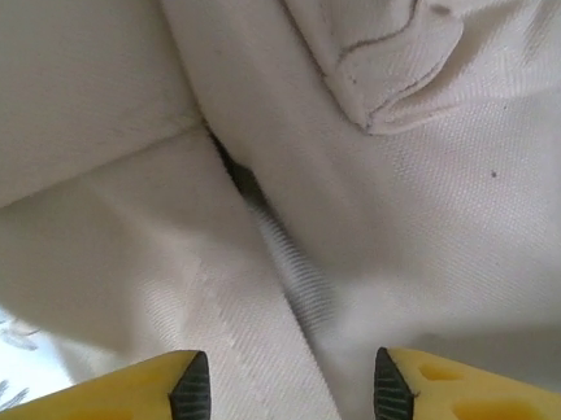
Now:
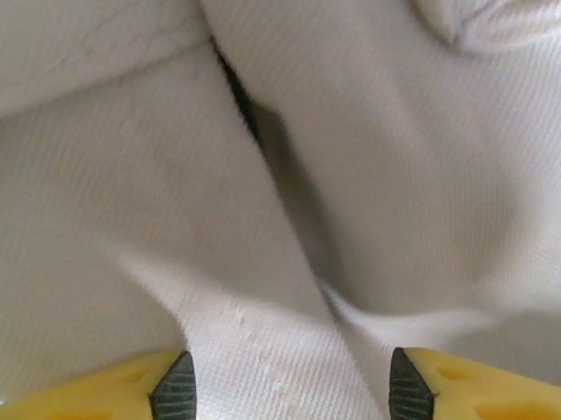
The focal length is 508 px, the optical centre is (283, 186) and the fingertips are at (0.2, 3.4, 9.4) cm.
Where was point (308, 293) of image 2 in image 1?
[282, 310]
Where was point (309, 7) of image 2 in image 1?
[266, 108]
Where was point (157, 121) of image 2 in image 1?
[167, 179]
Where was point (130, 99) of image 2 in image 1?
[148, 164]
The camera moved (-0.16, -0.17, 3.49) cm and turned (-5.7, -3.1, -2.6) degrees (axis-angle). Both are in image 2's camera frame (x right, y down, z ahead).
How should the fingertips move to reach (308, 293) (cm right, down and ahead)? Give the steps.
In image 1: (282, 310)
Lens distortion: small
Without the rotation = (282, 310) rotated by (5.7, 3.1, 2.6) degrees = (305, 258)
Disparity in y = 258 - 293 = -35 px
Pixels from centre = 258 - 186 = 72 px
Depth = (focal length × move down - pixels from centre × move ahead) / disparity = (508 × (-0.17) - 72 × 3.49) / (-35) = (-86.36 - 251.28) / (-35) = -337.64 / (-35) = 9.6 cm
Right of the camera = (x - centre x) × depth / focal length = (308 - 283) × 9.6 / 508 = 0.5 cm
Down from the camera = (y - centre y) × depth / focal length = (293 - 186) × 9.6 / 508 = 2.0 cm
From the fingertips = (right, down, depth) - fingertips = (0.5, 2.0, 9.6) - (0.2, 3.4, 9.4) = (0.3, -1.4, 0.2) cm
If I closed now, would that point be between the fingertips? maybe
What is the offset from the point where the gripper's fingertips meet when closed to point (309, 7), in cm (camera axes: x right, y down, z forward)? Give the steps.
In image 1: (266, 108)
Lens distortion: small
Without the rotation = (266, 108) rotated by (5.7, 3.1, 2.6) degrees = (298, 55)
Disparity in y = 55 - 7 = 48 px
Pixels from centre = 55 - 186 = -131 px
Depth = (focal length × move down - pixels from centre × move ahead) / disparity = (508 × (-0.17) - (-131) × 3.49) / 48 = (-86.36 - (-457.19)) / 48 = 370.83 / 48 = 7.7 cm
Right of the camera = (x - centre x) × depth / focal length = (309 - 283) × 7.7 / 508 = 0.4 cm
Down from the camera = (y - centre y) × depth / focal length = (7 - 186) × 7.7 / 508 = -2.7 cm
From the fingertips = (right, down, depth) - fingertips = (0.4, -2.7, 7.7) - (0.2, 3.4, 9.4) = (0.2, -6.1, -1.7) cm
If I closed now, would that point be between the fingertips? no
